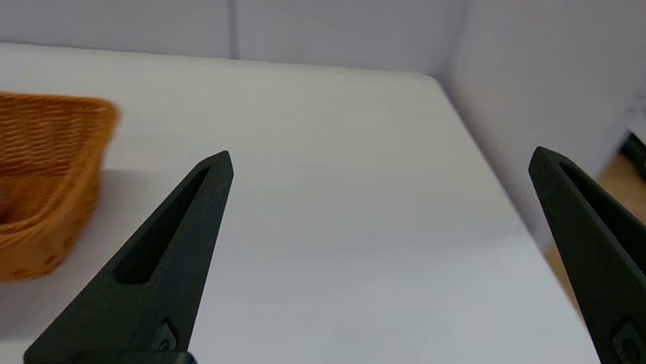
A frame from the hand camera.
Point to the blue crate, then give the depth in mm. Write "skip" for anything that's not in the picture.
skip

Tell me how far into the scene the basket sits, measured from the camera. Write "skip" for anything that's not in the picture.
~398 millimeters

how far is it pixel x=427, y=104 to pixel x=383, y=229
~288 millimeters

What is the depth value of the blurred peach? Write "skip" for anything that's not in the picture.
skip

